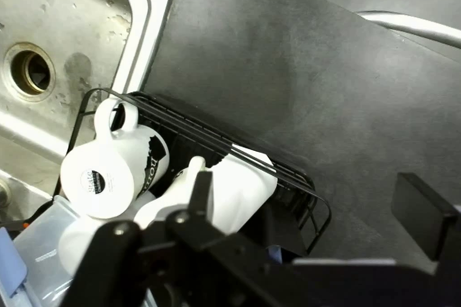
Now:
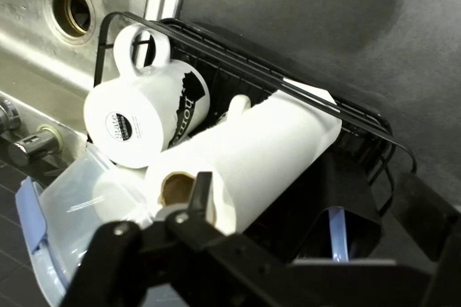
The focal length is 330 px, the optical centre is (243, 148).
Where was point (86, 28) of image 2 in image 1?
[43, 87]
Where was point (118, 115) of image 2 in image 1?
[93, 171]
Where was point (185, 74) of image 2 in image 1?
[150, 138]
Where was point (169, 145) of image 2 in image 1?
[136, 198]
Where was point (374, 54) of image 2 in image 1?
[300, 127]
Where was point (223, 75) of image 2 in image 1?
[181, 139]
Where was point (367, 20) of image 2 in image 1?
[294, 103]
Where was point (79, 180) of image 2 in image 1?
[50, 230]
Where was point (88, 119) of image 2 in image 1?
[63, 175]
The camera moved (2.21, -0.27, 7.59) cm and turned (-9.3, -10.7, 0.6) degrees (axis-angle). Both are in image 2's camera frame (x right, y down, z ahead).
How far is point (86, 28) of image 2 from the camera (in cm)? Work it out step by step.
In image 1: (43, 87)
Lens distortion: small
With the camera's turn undone = (43, 87) rotated by (9.3, 10.7, -0.6) degrees = (113, 39)
Parallax in x = 113 - 86 = 27 px
Pixels from centre = 113 - 243 = -130 px
Depth = (focal length · move right - pixels from centre · move ahead) / parallax = (330 · 2.21 - (-130) · 7.59) / 27 = (729.3 - (-986.7)) / 27 = 1716 / 27 = 63.6 cm
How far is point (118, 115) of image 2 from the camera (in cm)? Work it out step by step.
In image 1: (93, 171)
Lens distortion: small
With the camera's turn undone = (93, 171) rotated by (9.3, 10.7, -0.6) degrees = (162, 119)
Parallax in x = 162 - 118 = 44 px
Pixels from centre = 162 - 243 = -81 px
Depth = (focal length · move right - pixels from centre · move ahead) / parallax = (330 · 2.21 - (-81) · 7.59) / 44 = (729.3 - (-614.79)) / 44 = 1344.09 / 44 = 30.5 cm
